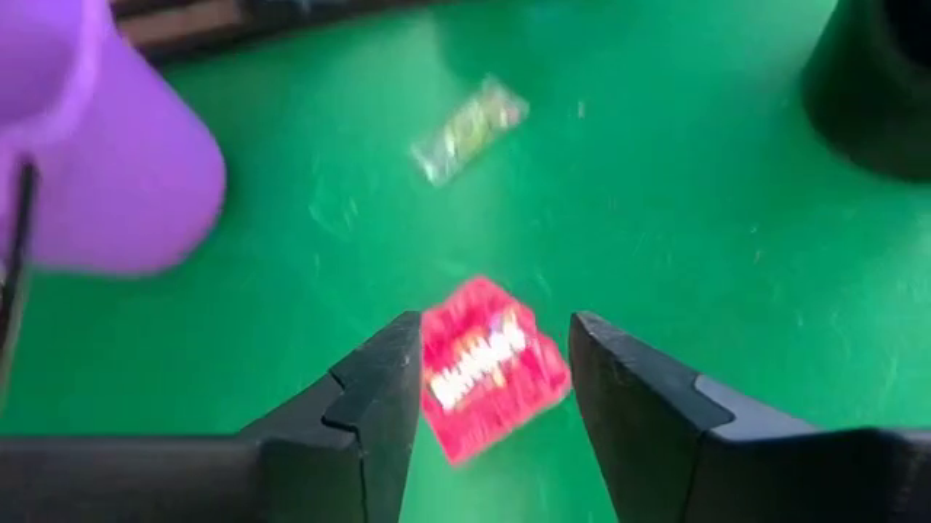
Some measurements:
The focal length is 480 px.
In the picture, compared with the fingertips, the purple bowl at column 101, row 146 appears higher.
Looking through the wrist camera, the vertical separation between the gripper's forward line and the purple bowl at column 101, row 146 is 29 mm up.
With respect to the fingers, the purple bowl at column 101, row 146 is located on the left.
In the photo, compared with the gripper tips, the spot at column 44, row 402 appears lower.
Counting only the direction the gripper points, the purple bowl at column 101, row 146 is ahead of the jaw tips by 126 mm.
